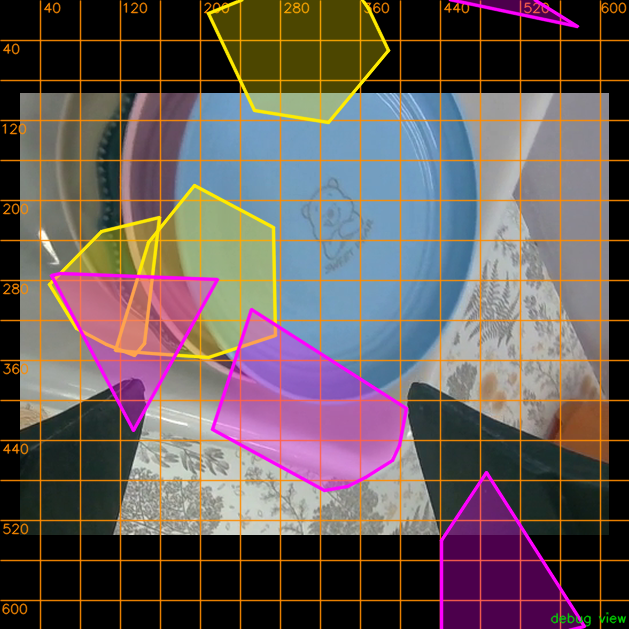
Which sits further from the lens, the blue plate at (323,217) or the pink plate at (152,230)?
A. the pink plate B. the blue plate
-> B
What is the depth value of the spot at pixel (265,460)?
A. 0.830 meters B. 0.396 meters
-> B
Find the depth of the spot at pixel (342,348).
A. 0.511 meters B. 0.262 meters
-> B
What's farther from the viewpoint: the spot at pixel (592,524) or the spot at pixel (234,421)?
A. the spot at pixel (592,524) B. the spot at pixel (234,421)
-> B
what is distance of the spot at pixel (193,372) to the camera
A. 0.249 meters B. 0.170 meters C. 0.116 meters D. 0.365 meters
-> A
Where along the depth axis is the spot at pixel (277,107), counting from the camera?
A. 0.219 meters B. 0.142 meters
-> A
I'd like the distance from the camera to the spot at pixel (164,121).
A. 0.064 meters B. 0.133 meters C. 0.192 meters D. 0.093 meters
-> C
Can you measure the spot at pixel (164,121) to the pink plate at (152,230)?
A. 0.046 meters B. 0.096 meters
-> A
